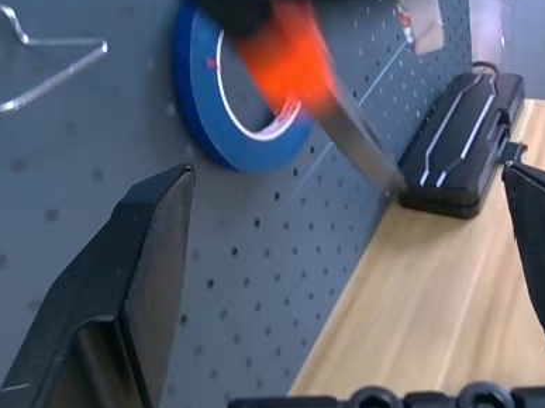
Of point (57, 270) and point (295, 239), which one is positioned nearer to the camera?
point (57, 270)

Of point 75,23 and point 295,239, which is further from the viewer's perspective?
point 295,239

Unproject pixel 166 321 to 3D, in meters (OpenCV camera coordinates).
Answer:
(-0.019, 0.021, 0.105)

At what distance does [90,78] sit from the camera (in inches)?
8.77

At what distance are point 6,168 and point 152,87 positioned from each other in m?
0.073

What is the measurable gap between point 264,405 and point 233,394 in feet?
0.943

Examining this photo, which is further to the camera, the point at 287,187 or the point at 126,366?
the point at 287,187

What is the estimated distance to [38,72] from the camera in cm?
20.5

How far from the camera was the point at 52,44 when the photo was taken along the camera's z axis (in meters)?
0.207

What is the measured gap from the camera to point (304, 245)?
0.382m

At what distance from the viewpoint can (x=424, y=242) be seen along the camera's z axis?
1.524 ft

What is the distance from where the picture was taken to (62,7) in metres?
0.209

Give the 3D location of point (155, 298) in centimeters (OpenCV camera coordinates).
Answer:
(-2.0, 1.6, 9.9)

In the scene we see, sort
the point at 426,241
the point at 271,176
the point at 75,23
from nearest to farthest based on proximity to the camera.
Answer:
the point at 75,23 < the point at 271,176 < the point at 426,241

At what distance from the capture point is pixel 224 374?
0.325 meters

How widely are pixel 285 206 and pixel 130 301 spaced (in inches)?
10.63

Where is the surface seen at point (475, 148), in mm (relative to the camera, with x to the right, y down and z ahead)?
(185, -51, 487)

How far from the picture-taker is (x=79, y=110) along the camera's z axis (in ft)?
0.725

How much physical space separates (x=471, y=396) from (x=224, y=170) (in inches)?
9.66

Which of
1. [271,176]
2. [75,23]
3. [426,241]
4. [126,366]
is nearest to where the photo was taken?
[126,366]

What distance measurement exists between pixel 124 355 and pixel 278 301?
11.10 inches

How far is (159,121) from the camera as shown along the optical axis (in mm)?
255
